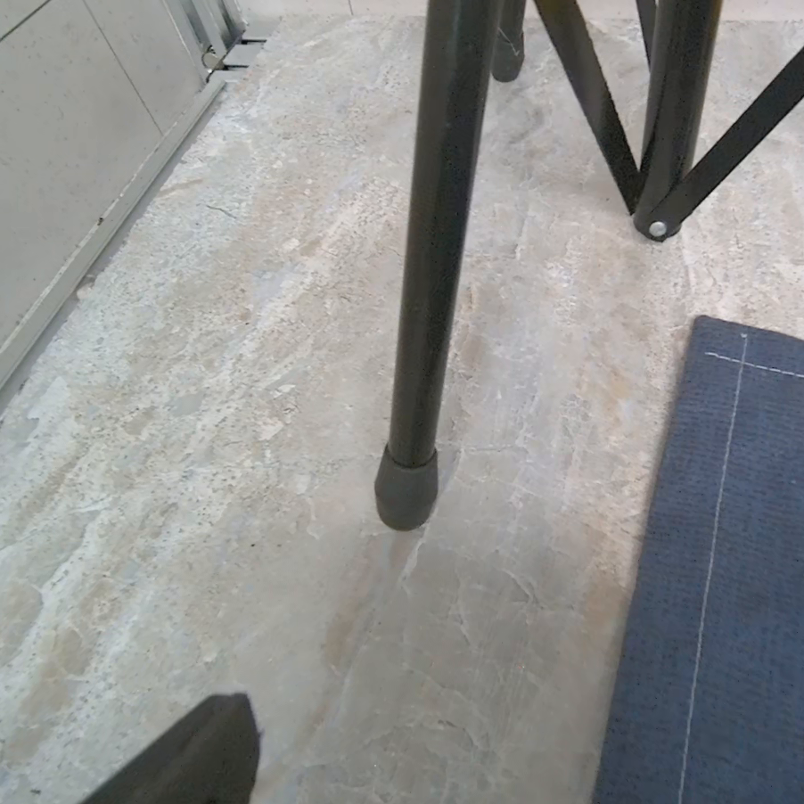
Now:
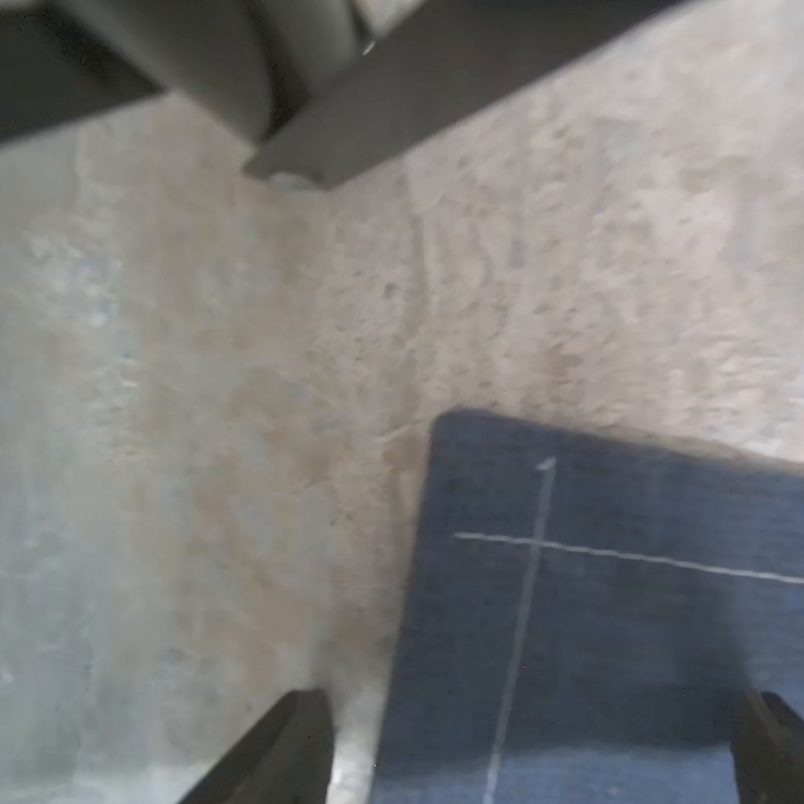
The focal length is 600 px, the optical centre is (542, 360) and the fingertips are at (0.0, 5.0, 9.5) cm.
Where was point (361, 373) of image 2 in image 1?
[663, 308]
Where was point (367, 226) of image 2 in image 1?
[667, 267]
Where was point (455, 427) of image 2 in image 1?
[703, 318]
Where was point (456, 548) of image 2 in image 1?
[703, 367]
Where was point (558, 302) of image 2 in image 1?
[744, 293]
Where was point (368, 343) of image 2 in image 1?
[666, 299]
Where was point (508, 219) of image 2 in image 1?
[722, 268]
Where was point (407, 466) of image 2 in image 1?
[681, 339]
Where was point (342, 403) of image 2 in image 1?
[655, 316]
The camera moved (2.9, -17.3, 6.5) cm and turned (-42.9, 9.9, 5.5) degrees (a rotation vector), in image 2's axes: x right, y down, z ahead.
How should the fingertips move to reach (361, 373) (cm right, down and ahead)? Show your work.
Match in image 1: (663, 308)
Lens distortion: small
Without the rotation = (663, 308) rotated by (42.9, -9.9, -5.5) degrees = (547, -307)
Parallax in y = -307 - 373 = -680 px
Pixels from centre = -307 - 360 = -667 px
Depth = (focal length * move down - pixels from centre * move ahead) / parallax = (600 * (-17.3) - (-667) * 6.5) / (-680) = (-10380 - (-4335.5)) / (-680) = -6044.5 / (-680) = 8.9 cm
Right of the camera = (x - centre x) * depth / focal length = (361 - 542) * 8.9 / 600 = -2.7 cm
Down from the camera = (y - centre y) * depth / focal length = (373 - 360) * 8.9 / 600 = 0.2 cm
From the fingertips = (right, down, depth) - fingertips = (-2.7, 0.2, 8.9) - (0.0, 5.0, 9.5) = (-2.7, -4.8, -0.6) cm
If I closed now, would that point be between the fingertips? no
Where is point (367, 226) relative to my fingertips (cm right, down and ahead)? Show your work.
Match in image 1: (667, 267)
Lens distortion: small
Without the rotation = (667, 267) rotated by (42.9, -9.9, -5.5) degrees = (552, -403)
Parallax in y = -403 - 226 = -629 px
Pixels from centre = -403 - 360 = -763 px
Depth = (focal length * move down - pixels from centre * move ahead) / parallax = (600 * (-17.3) - (-763) * 6.5) / (-629) = (-10380 - (-4959.5)) / (-629) = -5420.5 / (-629) = 8.6 cm
Right of the camera = (x - centre x) * depth / focal length = (367 - 542) * 8.6 / 600 = -2.5 cm
Down from the camera = (y - centre y) * depth / focal length = (226 - 360) * 8.6 / 600 = -1.9 cm
From the fingertips = (right, down, depth) - fingertips = (-2.5, -1.9, 8.6) - (0.0, 5.0, 9.5) = (-2.5, -6.9, -0.9) cm
If I closed now, would that point be between the fingertips? no
